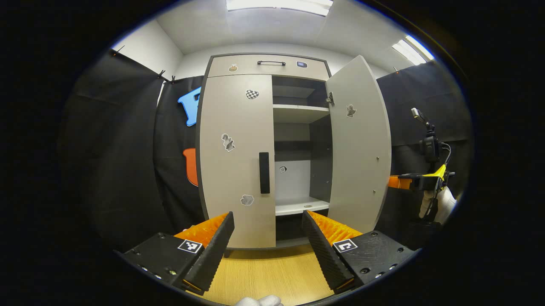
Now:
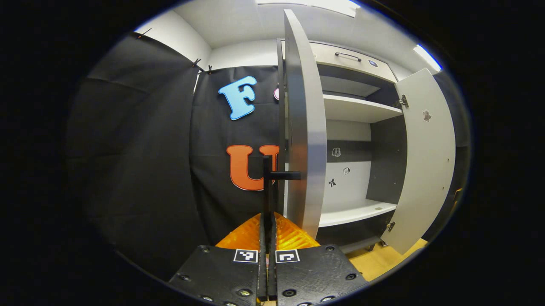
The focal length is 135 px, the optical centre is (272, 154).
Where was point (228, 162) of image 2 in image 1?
[184, 163]
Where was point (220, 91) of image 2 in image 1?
[179, 100]
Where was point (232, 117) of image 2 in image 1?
[188, 123]
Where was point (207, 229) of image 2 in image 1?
[173, 222]
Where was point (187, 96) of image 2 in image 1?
[152, 106]
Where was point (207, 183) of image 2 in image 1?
[169, 182]
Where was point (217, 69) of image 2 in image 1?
[179, 79]
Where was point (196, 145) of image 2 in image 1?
[159, 149]
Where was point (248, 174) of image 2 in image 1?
hidden
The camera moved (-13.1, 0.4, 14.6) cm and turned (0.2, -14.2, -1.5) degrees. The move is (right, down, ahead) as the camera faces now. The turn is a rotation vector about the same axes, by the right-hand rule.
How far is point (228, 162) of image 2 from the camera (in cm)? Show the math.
Same point in image 1: (184, 163)
Lens distortion: too large to triangulate
Estimated depth: about 73.5 cm
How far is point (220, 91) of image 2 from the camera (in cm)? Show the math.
Same point in image 1: (179, 100)
Lens distortion: too large to triangulate
Estimated depth: about 74.5 cm
